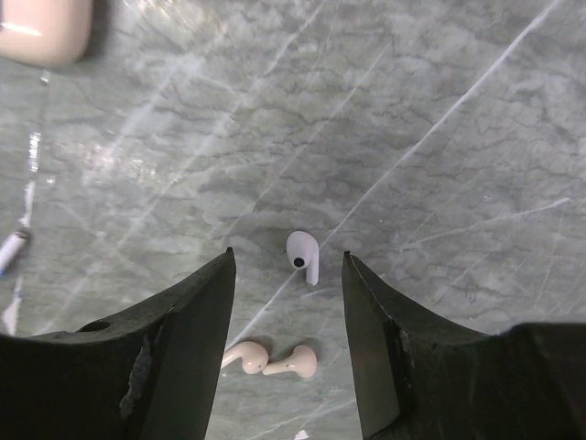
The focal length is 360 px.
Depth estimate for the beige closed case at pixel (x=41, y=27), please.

12.3 cm

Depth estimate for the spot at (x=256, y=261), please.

18.5 cm

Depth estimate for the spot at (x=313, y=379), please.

21.4 cm

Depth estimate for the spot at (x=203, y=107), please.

15.8 cm

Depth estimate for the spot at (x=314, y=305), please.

19.7 cm

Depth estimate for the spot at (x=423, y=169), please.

17.7 cm

